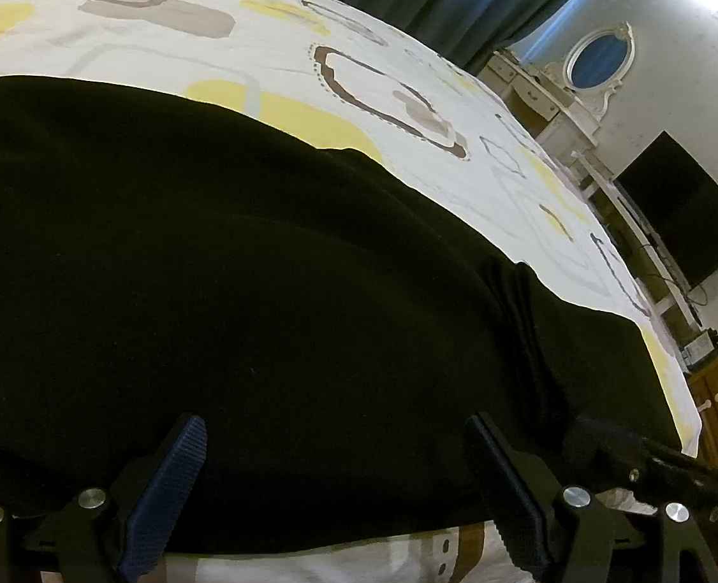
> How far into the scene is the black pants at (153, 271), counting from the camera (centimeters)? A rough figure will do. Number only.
13
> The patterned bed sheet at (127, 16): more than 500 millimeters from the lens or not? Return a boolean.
False
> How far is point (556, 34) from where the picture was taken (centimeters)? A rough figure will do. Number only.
259
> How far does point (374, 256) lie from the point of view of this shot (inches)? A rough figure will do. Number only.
8
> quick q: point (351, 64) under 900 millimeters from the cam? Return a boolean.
True
